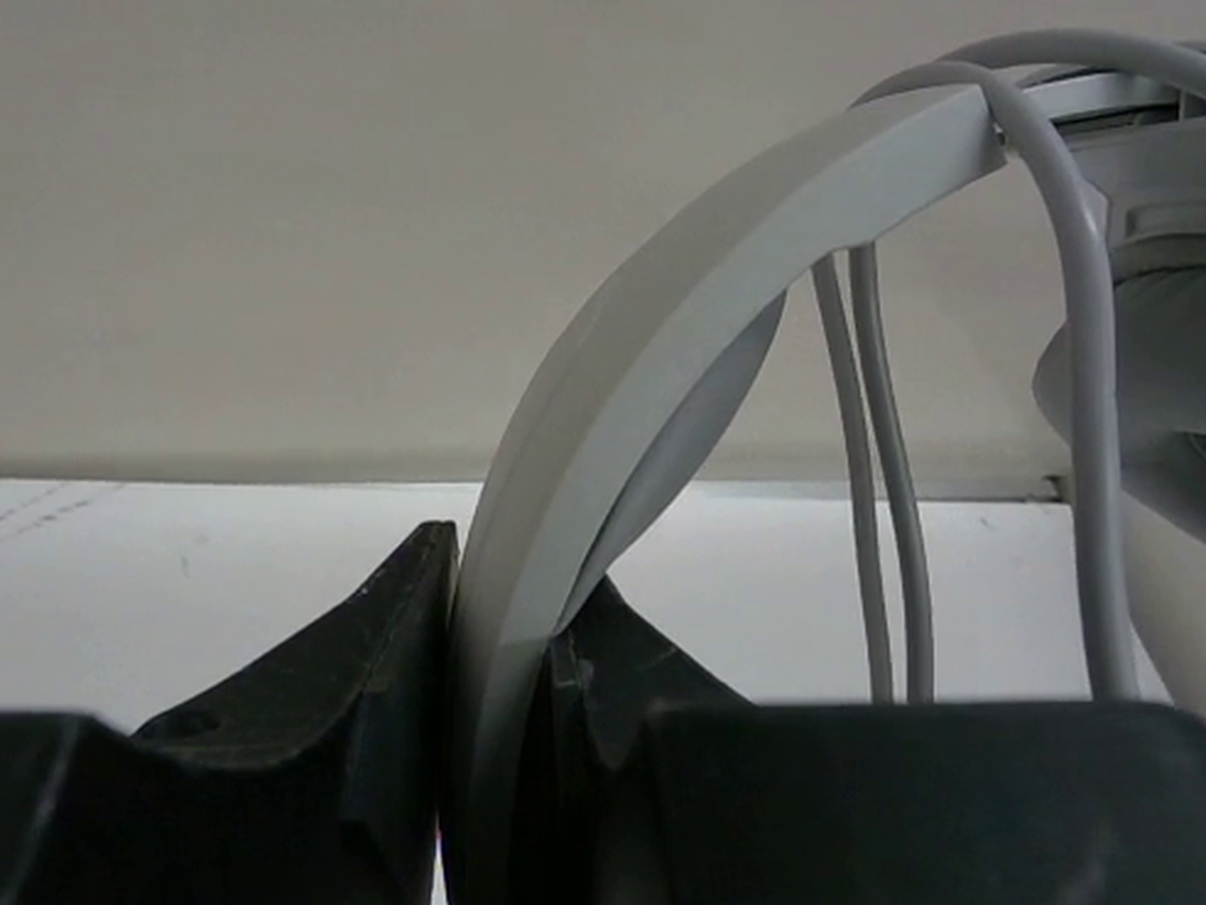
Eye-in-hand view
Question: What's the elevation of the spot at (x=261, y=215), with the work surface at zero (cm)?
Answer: approx. 24.7 centimeters

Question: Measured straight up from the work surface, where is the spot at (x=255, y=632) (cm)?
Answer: approx. 0.0 centimeters

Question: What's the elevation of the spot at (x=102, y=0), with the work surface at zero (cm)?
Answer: approx. 35.9 centimeters

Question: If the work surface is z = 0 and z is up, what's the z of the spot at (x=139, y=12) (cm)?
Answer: approx. 35.6 centimeters

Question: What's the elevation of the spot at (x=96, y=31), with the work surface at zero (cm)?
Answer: approx. 34.3 centimeters

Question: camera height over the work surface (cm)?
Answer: approx. 62.1 centimeters

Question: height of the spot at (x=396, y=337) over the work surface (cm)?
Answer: approx. 15.2 centimeters

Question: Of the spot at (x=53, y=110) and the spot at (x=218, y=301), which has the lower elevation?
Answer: the spot at (x=218, y=301)

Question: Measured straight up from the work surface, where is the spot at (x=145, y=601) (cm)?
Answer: approx. 0.0 centimeters

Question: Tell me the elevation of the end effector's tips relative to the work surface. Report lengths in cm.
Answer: approx. 49.4 centimeters

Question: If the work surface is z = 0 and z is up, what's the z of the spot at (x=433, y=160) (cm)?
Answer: approx. 29.4 centimeters

